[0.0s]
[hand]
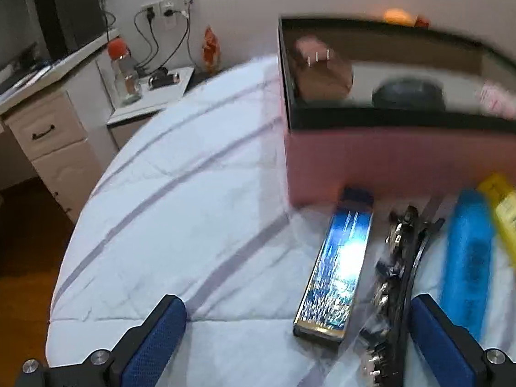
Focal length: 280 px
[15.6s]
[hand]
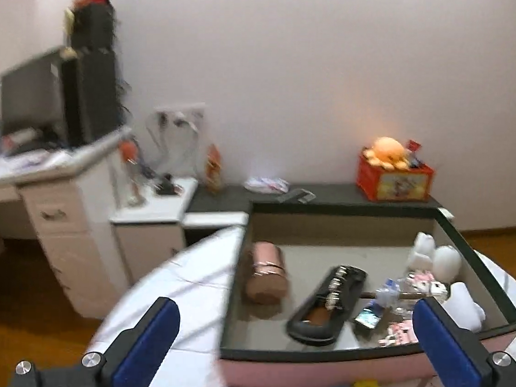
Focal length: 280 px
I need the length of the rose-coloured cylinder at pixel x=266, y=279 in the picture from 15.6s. It comes to about 6.7 centimeters.
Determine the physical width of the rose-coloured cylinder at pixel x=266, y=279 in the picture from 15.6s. Maybe 3.6 centimeters.
